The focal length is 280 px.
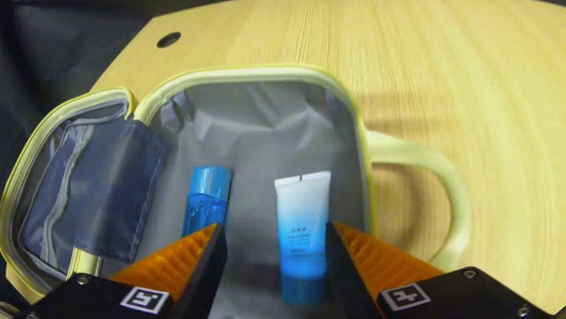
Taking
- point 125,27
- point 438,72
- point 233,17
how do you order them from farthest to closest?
point 125,27
point 233,17
point 438,72

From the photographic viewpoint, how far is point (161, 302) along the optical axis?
71 millimetres

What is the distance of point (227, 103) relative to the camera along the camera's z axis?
0.910 feet

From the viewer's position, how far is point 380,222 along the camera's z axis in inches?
8.36

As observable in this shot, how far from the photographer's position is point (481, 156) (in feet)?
0.703

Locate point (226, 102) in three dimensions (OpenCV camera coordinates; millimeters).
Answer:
(-60, -67, 277)

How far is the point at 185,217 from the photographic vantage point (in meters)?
0.232

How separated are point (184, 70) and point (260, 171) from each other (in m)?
0.246

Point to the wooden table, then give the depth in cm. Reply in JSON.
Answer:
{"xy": [485, 81], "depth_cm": 24.9}

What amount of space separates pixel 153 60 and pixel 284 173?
0.360 m

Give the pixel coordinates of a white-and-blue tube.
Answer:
(303, 232)

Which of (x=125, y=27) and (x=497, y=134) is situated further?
(x=125, y=27)

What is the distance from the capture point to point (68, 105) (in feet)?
0.906

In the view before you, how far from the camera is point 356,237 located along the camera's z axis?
0.448 ft

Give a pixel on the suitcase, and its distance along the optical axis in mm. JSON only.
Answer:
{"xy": [267, 139], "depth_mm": 276}

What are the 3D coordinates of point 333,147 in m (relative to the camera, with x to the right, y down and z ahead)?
(0.047, -0.012, 0.248)

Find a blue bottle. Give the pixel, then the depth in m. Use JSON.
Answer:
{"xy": [207, 198], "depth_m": 0.236}

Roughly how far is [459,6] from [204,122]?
0.474 metres

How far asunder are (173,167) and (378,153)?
0.205m

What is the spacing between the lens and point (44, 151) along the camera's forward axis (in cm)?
26.2

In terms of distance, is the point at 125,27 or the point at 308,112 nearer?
the point at 308,112
